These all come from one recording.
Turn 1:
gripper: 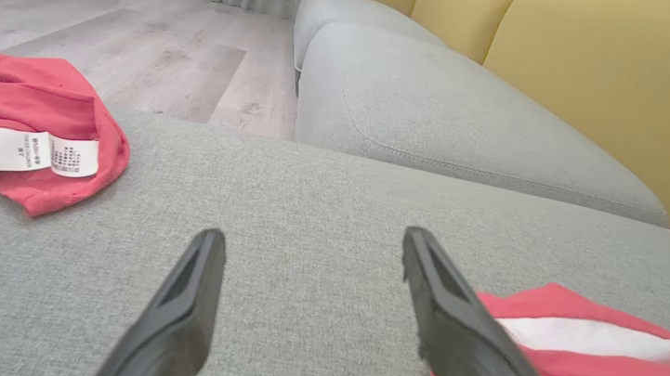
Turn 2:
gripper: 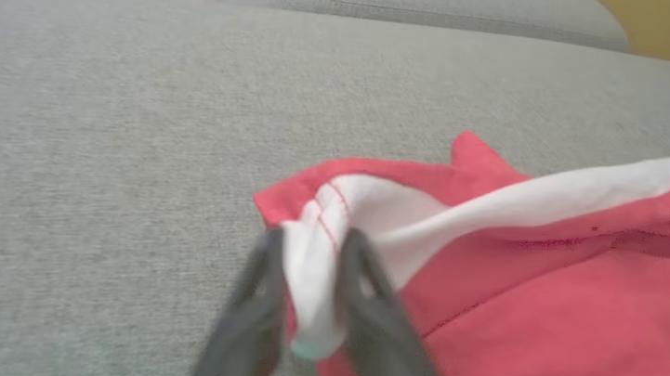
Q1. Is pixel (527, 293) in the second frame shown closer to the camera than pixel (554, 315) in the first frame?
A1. Yep.

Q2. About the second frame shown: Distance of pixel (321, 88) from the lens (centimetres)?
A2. 25.8 centimeters.

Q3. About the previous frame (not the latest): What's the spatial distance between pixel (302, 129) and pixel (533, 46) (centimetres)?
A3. 78.7 centimeters.

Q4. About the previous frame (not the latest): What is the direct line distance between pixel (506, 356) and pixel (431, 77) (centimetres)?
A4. 95.4 centimeters.

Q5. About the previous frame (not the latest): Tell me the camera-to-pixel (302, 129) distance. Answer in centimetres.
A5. 101.9 centimeters.

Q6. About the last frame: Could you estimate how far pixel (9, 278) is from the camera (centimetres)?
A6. 13.7 centimeters.

